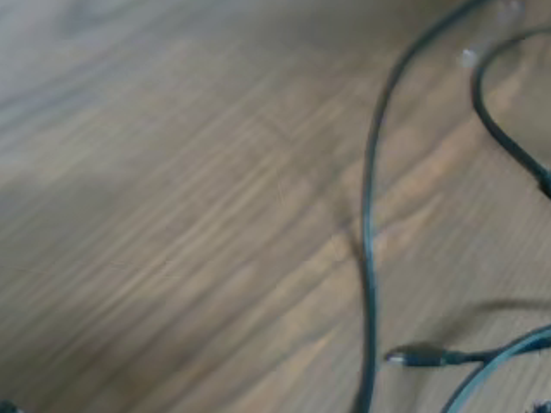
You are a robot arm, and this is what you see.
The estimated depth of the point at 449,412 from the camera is 245mm.
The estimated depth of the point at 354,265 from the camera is 285mm.
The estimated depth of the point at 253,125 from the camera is 328mm.
